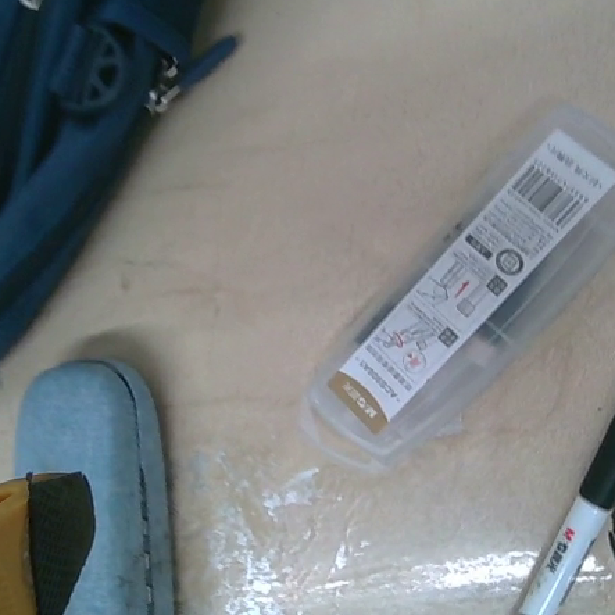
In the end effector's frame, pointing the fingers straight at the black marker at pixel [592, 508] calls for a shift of 3.0in right and 2.4in down.
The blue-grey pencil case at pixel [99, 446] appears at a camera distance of 8.1in.
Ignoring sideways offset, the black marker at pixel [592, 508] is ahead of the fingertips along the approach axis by 2.3in.
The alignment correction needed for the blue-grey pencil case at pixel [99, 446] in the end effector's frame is 3.8in left and 2.6in down.
